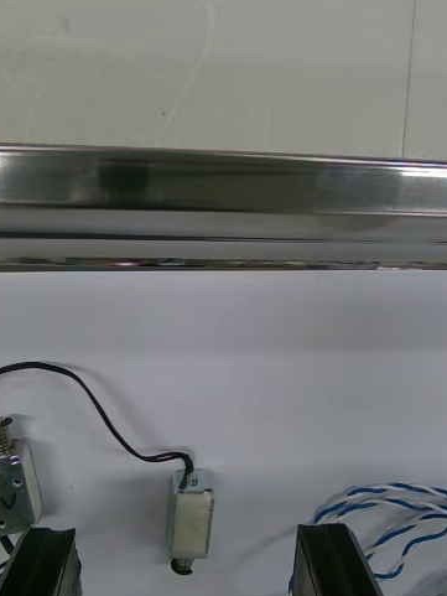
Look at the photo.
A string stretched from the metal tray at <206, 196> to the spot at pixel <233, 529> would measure ninety-seven millimetres.
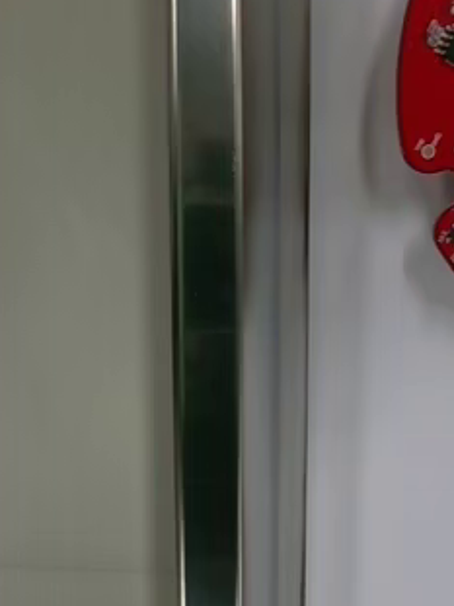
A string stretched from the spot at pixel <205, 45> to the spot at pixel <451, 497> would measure ninety-six millimetres.
